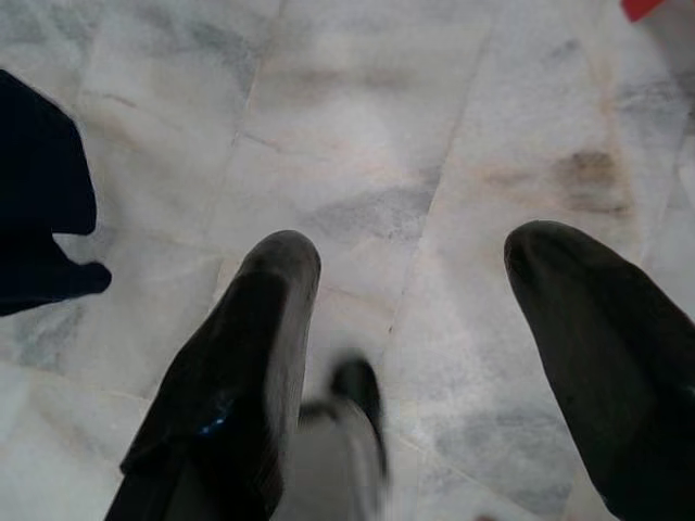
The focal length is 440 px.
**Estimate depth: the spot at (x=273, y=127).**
Approx. 64.7 centimetres.

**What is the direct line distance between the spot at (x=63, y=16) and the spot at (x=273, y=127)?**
Approx. 35.3 centimetres.

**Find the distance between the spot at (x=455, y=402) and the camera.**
Approx. 61.9 centimetres.

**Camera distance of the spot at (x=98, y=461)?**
Approx. 63.3 centimetres.

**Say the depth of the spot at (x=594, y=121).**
Approx. 65.6 centimetres.

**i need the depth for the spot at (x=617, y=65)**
Approx. 65.1 centimetres.

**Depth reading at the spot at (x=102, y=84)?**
Approx. 64.8 centimetres.

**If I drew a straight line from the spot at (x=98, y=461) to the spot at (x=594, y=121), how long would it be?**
Approx. 88.9 centimetres.

